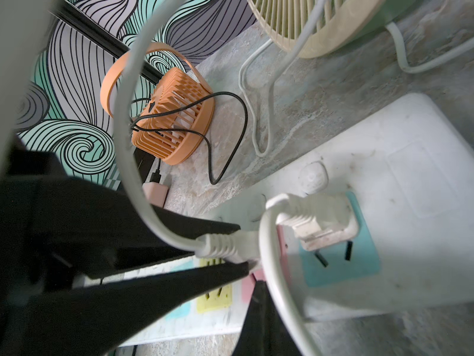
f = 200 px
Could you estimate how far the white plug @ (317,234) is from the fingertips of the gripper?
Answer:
~0.03 meters.
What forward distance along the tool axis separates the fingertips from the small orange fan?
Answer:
~0.24 meters.
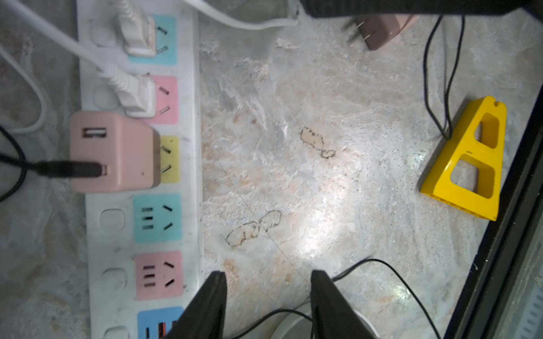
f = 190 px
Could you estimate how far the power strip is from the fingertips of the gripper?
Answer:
~0.11 meters.
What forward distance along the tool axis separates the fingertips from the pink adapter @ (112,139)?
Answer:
~0.03 meters.
